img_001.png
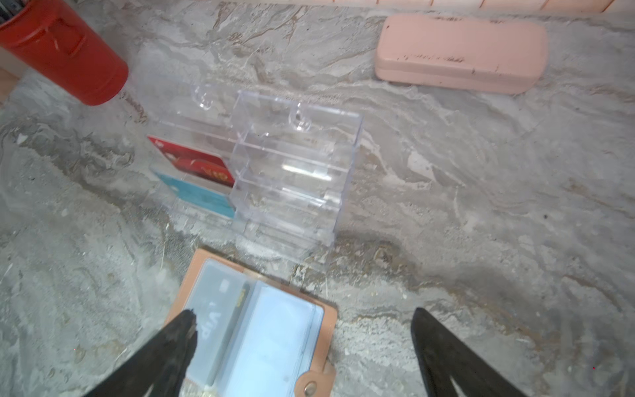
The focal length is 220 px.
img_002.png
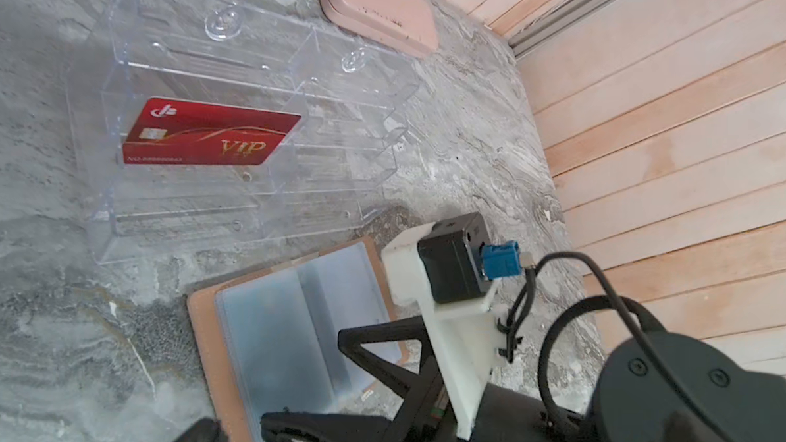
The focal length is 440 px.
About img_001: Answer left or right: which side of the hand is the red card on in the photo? Left
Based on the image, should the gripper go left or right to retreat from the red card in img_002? Right
